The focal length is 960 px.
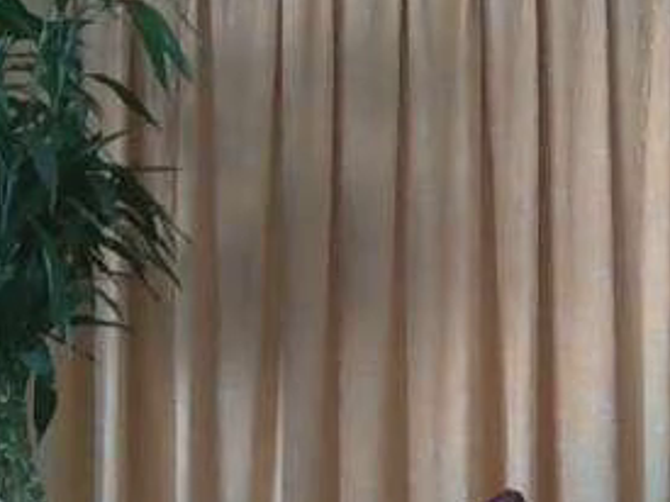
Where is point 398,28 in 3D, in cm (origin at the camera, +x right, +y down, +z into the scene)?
(17.2, -57.5, 256.8)

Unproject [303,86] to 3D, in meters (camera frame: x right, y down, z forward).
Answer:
(-0.075, -0.423, 2.592)

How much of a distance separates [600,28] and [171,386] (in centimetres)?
143.8

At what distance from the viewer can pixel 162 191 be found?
261.7cm

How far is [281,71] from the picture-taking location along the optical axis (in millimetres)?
2609

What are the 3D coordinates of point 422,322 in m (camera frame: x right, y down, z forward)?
(0.226, 0.185, 2.445)

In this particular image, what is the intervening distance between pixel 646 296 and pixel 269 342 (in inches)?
38.21

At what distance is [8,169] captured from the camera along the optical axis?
6.129 ft

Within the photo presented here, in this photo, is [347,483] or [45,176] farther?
[347,483]

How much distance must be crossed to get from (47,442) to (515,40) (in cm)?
159.5

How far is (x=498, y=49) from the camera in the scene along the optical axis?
2.510 metres

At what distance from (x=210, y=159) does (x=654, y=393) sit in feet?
4.239

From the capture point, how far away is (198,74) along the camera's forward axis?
264.0 cm

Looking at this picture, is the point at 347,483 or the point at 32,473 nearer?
the point at 32,473

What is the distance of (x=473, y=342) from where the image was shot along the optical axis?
7.890ft

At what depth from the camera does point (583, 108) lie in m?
2.440

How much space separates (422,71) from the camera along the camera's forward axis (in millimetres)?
2539

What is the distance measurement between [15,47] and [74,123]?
0.337 m

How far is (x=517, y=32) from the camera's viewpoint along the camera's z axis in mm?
2506

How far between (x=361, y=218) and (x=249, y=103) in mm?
426
